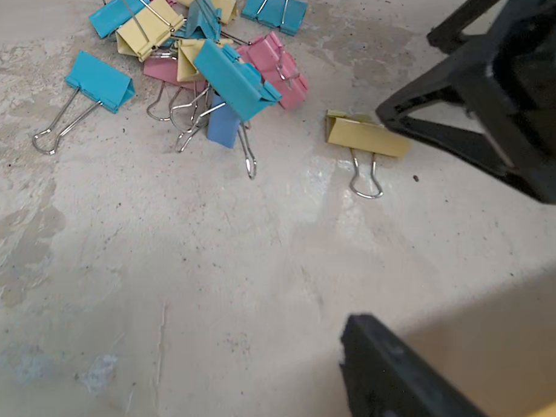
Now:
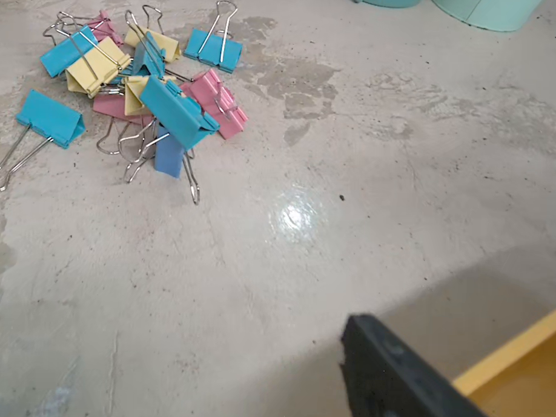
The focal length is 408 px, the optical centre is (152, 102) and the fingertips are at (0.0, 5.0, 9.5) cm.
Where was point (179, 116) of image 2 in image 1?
[237, 84]
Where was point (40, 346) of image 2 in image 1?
[88, 312]
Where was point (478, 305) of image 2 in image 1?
out of view
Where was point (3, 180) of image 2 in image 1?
[52, 144]
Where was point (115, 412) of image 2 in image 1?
[162, 385]
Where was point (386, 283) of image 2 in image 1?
[463, 276]
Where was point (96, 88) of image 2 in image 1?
[147, 51]
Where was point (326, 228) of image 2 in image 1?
[395, 211]
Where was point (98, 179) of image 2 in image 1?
[148, 146]
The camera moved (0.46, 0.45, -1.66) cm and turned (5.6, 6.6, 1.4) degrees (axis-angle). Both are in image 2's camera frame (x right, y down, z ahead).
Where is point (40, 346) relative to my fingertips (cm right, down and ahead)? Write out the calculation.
Match in image 1: (88, 312)
Lens distortion: small
Corrected for the turn = (88, 312) rotated by (-5.6, -6.6, -1.4) degrees = (40, 374)
Parallax in y = 374 - 346 = 28 px
Pixels from centre = 374 - 102 = 272 px
Depth = (focal length × move down - pixels from centre × move ahead) / parallax = (408 × 0.45 - 272 × (-1.66)) / 28 = (183.6 - (-451.52)) / 28 = 635.12 / 28 = 22.7 cm
Right of the camera ≈ -6.3 cm
Down from the camera ≈ 12.8 cm
Offset = (right, down, depth) - fingertips = (-6.3, 12.8, 22.7) - (0.0, 5.0, 9.5) = (-6.3, 7.8, 13.2) cm
Between the fingers? no
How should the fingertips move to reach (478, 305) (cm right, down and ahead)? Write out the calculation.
Match in image 1: out of view, so can't triangulate
Depth ≈ 25.0 cm
Right of the camera ≈ 20.1 cm
Down from the camera ≈ 11.7 cm
Offset = (right, down, depth) - fingertips = (20.1, 11.7, 25.0) - (0.0, 5.0, 9.5) = (20.1, 6.7, 15.5) cm
Between the fingers? no
